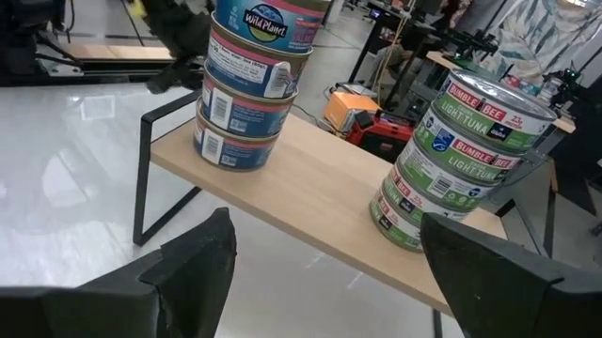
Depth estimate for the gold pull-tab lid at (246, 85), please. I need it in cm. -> 24.1 cm
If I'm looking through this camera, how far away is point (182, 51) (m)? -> 0.469 m
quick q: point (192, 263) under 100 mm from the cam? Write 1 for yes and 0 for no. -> 1
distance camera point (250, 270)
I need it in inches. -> 15.6 in
